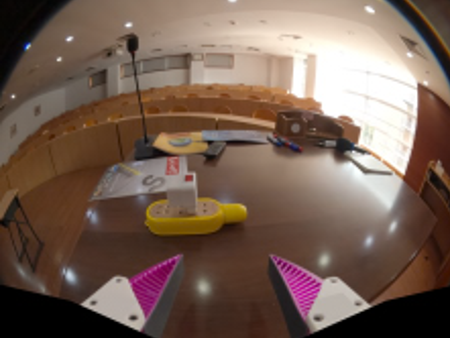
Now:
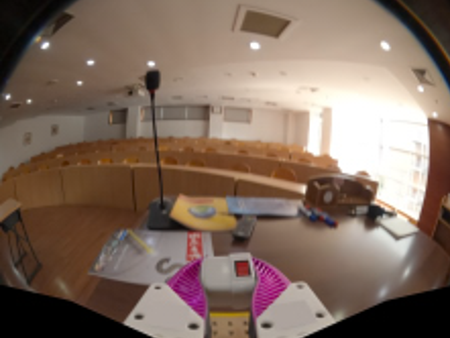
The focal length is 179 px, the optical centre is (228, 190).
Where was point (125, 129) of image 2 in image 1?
[105, 89]
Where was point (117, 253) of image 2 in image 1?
[111, 180]
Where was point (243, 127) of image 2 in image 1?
[225, 72]
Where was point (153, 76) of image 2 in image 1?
[134, 41]
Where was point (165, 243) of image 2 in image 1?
[150, 166]
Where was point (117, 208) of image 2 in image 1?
[105, 164]
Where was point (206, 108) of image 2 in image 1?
[186, 57]
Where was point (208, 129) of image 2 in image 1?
[190, 76]
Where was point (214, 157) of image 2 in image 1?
[196, 102]
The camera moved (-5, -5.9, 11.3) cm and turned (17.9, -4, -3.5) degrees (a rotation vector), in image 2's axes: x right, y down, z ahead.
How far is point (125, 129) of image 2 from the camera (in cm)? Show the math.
In image 1: (105, 89)
Lens distortion: too large to triangulate
Depth ≈ 644.2 cm
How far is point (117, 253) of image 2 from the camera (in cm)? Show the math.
In image 1: (111, 180)
Lens distortion: too large to triangulate
Depth ≈ 35.0 cm
